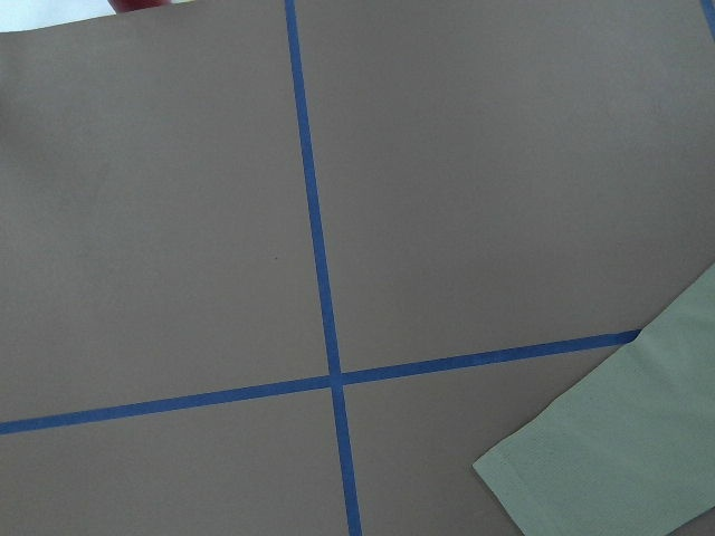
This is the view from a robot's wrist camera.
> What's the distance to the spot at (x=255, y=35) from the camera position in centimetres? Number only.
49.6
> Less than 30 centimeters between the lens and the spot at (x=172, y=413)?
No.
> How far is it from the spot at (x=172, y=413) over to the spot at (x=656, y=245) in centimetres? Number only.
42.7
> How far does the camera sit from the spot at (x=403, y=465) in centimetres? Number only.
41.2
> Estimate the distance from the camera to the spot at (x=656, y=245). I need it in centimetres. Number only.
43.4
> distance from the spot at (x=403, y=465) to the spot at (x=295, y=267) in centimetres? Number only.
18.5
